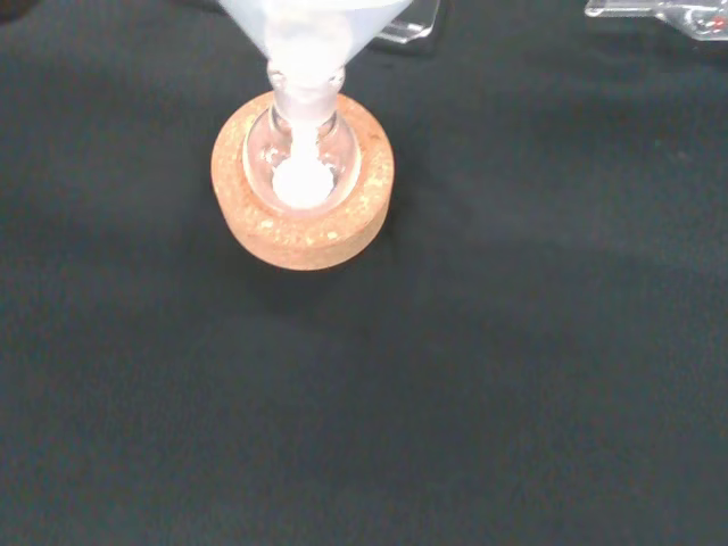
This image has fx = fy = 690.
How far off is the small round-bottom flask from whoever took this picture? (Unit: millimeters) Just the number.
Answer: 279
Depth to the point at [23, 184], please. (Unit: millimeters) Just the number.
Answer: 320
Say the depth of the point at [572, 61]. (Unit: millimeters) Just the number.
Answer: 361
